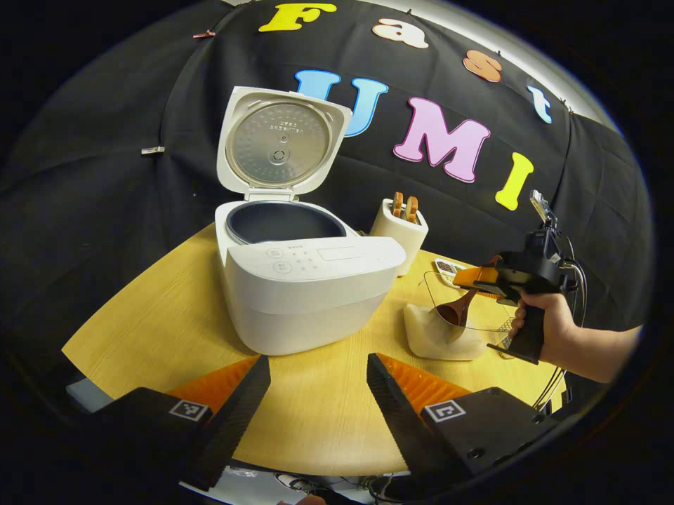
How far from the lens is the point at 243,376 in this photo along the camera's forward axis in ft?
0.339

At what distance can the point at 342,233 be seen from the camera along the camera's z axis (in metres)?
0.391

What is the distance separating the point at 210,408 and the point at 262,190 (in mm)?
427

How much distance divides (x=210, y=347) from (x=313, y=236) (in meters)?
0.305

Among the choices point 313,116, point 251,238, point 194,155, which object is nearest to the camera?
point 313,116

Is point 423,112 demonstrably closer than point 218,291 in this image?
No

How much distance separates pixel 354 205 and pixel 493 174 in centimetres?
62.0

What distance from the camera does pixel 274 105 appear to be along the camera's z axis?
30.0cm

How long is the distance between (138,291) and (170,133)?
70.9 centimetres

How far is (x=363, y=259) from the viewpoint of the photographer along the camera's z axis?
25.1 centimetres

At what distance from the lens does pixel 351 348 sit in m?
0.345

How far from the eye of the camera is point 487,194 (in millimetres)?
749

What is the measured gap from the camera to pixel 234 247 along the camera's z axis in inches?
7.97

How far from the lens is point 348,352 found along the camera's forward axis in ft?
1.106

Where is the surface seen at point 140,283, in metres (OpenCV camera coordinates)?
(-0.383, 0.068, 0.309)

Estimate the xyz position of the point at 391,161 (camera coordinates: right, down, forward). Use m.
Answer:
(0.197, -0.361, 0.716)

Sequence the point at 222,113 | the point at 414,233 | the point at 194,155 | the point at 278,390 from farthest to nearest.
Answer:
1. the point at 194,155
2. the point at 222,113
3. the point at 414,233
4. the point at 278,390

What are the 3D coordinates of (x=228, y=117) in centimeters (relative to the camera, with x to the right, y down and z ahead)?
(-16.9, -25.3, 27.1)

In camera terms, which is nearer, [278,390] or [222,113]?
[278,390]

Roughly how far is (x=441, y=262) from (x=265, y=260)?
0.675 m

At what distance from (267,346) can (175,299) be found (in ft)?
0.702

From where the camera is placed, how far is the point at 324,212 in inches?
17.25

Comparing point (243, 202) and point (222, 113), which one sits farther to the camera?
point (222, 113)
